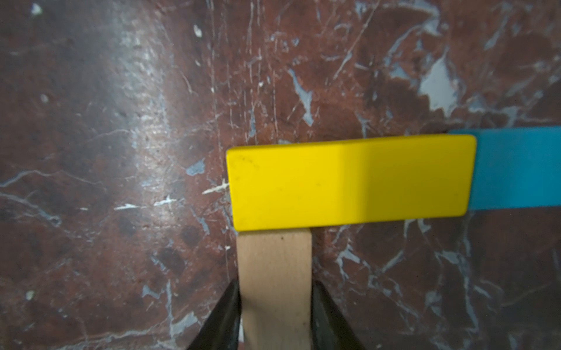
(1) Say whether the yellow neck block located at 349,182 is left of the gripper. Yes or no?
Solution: No.
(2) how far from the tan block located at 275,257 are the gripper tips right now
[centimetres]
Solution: 2.5
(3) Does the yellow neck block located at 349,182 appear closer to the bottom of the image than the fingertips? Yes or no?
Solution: No.
